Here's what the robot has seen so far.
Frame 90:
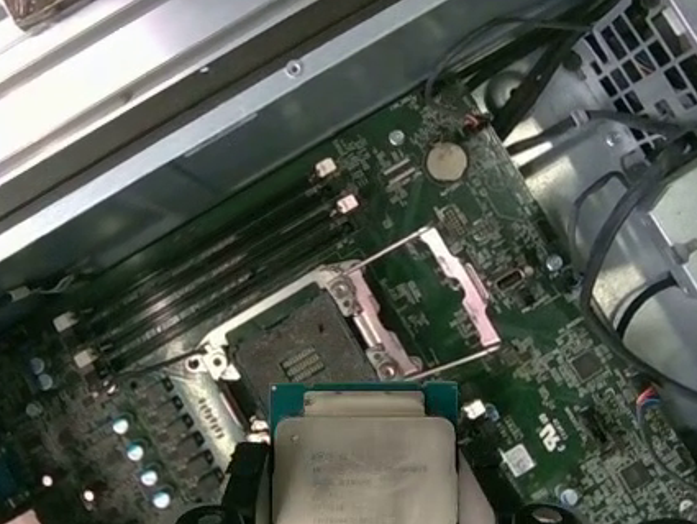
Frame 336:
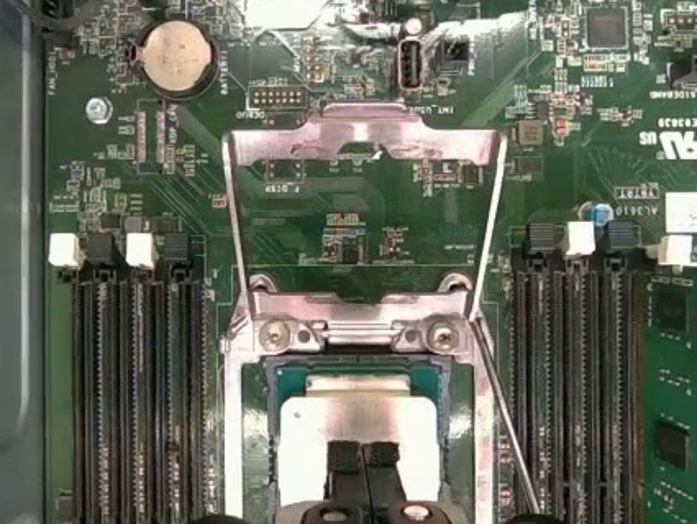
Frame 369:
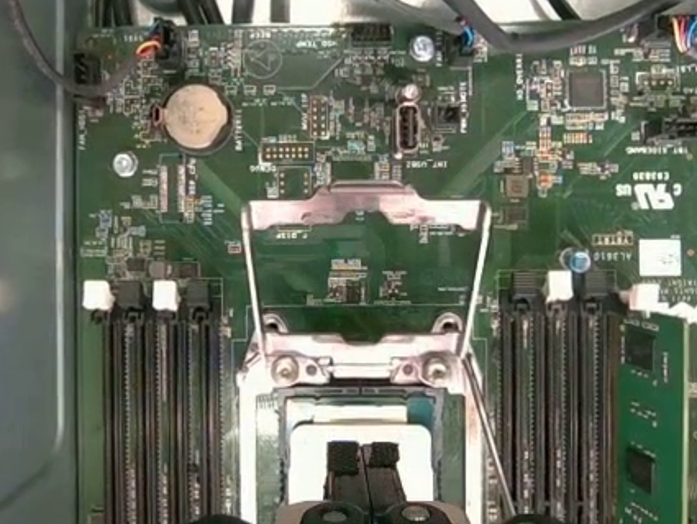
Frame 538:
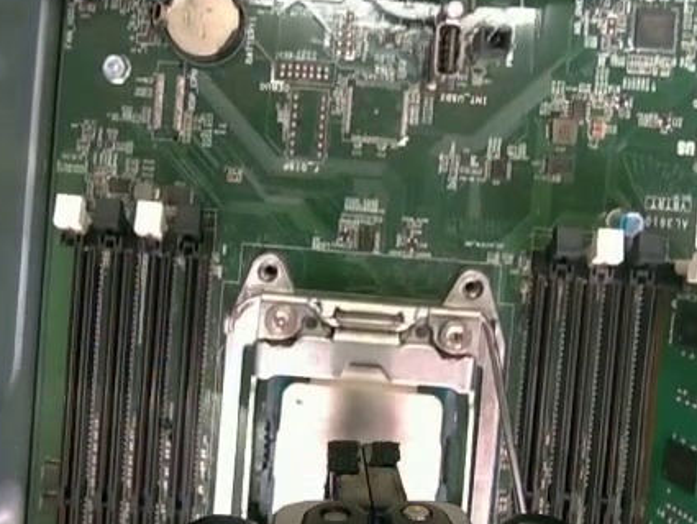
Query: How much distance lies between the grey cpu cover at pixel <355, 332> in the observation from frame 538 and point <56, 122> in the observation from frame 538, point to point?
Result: Straight line: 10 centimetres.
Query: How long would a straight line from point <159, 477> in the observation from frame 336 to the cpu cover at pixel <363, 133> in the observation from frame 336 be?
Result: ~11 centimetres
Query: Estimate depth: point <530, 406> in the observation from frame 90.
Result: Estimated at 33 centimetres.
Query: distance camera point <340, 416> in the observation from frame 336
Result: Its depth is about 17 centimetres.
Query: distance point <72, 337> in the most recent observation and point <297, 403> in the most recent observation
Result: 6 centimetres
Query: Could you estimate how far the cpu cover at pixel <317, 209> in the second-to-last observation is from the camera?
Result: 20 centimetres from the camera.
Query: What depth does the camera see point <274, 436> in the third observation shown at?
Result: The depth is 21 centimetres.
